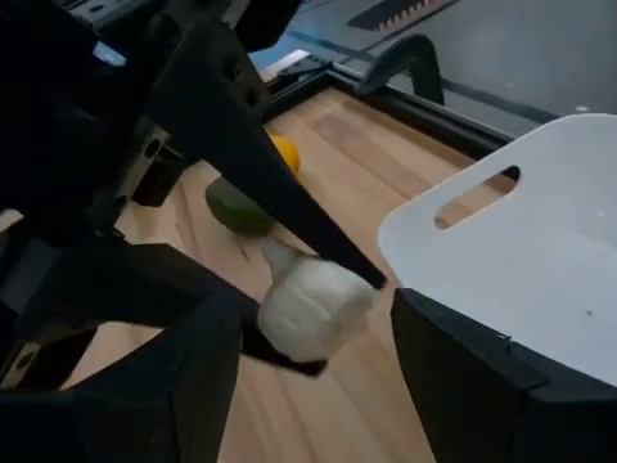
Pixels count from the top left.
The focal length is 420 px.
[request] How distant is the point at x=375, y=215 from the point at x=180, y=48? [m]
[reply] 0.256 m
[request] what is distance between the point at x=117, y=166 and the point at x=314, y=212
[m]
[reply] 0.062 m
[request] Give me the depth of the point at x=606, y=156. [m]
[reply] 0.220 m
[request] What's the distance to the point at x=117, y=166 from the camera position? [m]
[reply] 0.123 m
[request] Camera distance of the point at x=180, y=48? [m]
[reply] 0.100 m
